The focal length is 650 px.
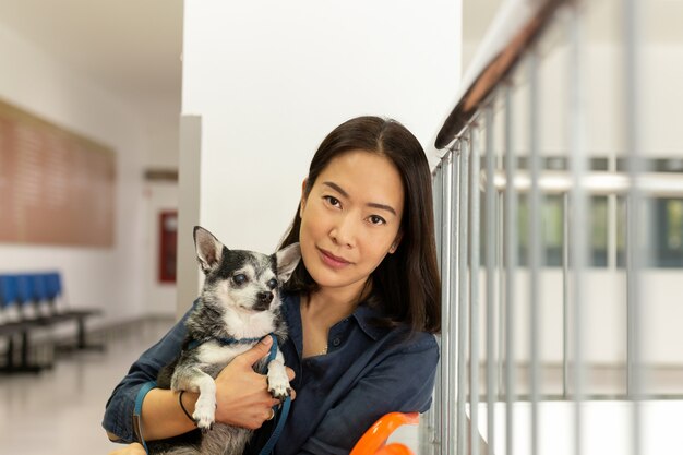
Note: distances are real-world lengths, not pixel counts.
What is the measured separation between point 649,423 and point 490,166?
167cm

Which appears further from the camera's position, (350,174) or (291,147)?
(291,147)

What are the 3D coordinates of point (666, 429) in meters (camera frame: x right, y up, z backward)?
(1.11, -0.69, -2.25)

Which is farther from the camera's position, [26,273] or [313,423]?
[26,273]

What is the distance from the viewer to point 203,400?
133 centimetres

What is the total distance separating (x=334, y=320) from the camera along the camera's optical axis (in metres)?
1.64

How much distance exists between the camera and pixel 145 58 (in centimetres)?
843

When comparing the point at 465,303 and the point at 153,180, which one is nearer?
the point at 465,303

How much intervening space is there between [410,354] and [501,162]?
6.08 feet

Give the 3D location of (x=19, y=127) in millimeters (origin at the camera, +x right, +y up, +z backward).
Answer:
(-3724, 1160, -7555)

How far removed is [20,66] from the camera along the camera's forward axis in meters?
7.61

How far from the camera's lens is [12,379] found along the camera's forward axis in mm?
6441

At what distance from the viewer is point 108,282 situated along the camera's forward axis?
10523 millimetres

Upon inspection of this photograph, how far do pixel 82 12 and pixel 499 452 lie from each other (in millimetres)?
6595

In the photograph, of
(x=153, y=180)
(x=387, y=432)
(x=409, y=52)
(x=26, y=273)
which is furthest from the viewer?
(x=153, y=180)

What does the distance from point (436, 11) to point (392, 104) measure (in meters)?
0.36

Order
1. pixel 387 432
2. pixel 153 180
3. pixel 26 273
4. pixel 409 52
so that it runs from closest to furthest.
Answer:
pixel 387 432, pixel 409 52, pixel 26 273, pixel 153 180

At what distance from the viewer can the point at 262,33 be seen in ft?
7.55

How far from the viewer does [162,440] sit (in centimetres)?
149

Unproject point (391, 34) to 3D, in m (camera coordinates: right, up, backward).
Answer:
(0.17, 0.68, -2.30)

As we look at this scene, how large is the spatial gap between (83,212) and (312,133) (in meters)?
8.04

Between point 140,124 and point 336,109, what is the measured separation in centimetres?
1039

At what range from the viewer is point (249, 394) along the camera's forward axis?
138 cm
